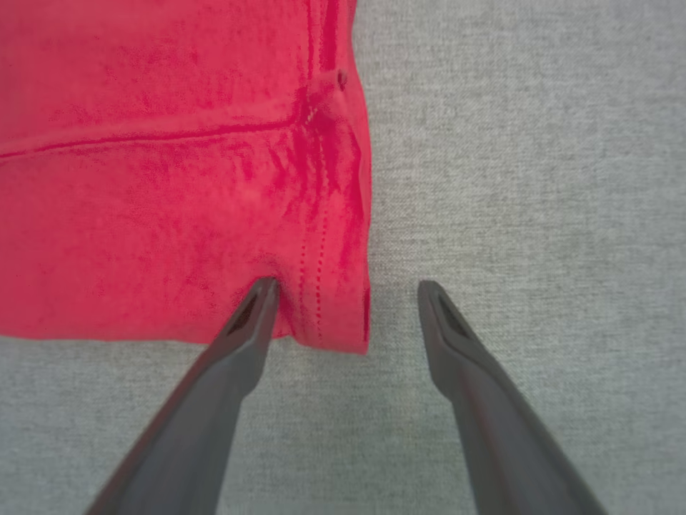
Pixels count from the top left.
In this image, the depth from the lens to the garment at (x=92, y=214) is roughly 116 mm.
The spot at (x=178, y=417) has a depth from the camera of 62 mm.
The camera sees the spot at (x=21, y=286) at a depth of 116 mm.
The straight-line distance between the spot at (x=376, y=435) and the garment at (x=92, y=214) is 123 mm.
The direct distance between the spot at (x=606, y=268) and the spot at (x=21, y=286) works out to 198 mm.
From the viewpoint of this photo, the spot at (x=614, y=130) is 116 mm away.
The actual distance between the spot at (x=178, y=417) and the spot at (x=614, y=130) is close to 150 mm.
